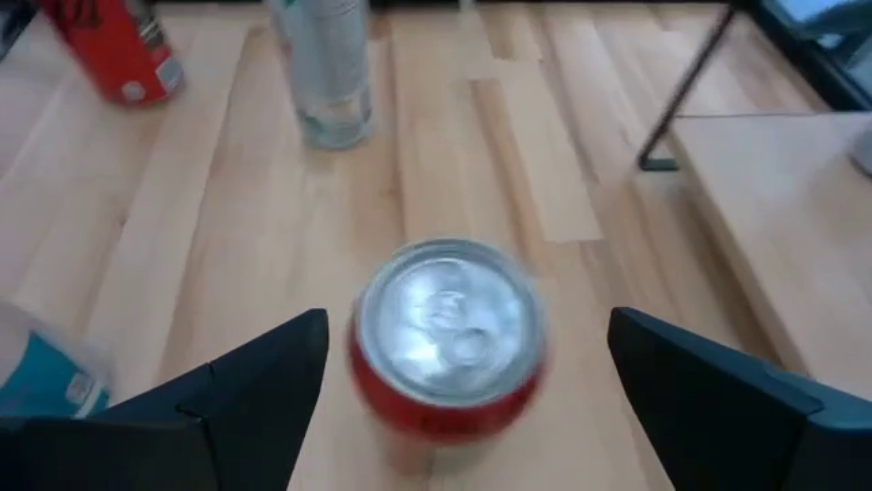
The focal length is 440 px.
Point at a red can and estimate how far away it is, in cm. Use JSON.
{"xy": [447, 340], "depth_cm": 12.7}
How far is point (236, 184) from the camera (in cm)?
31.3
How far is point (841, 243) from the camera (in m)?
0.25
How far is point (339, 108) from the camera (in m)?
0.30
